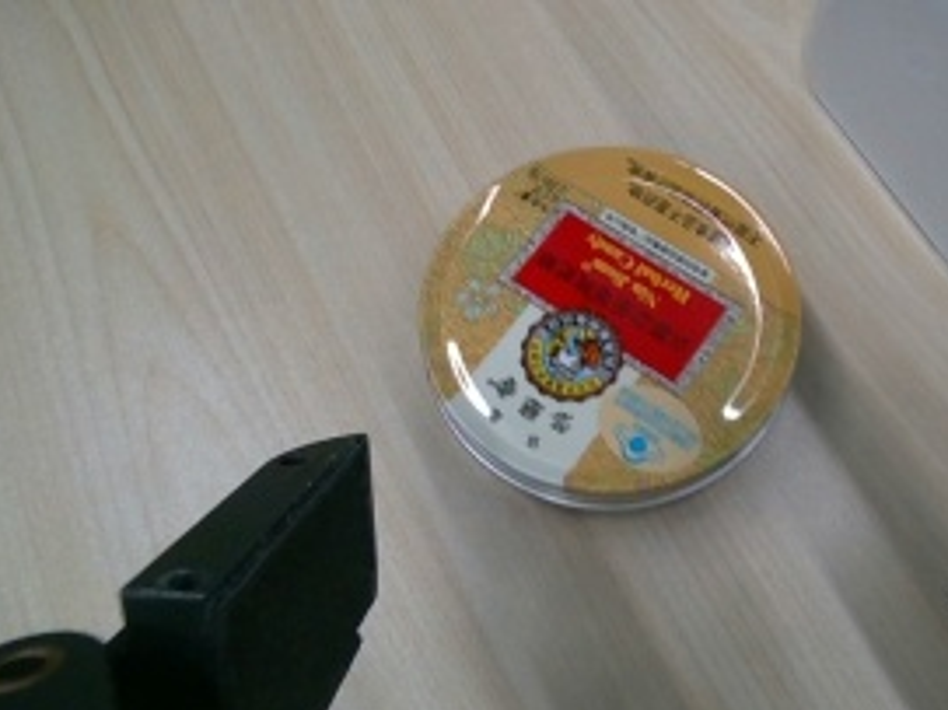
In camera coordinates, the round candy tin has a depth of 141 mm.
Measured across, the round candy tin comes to 69 mm.
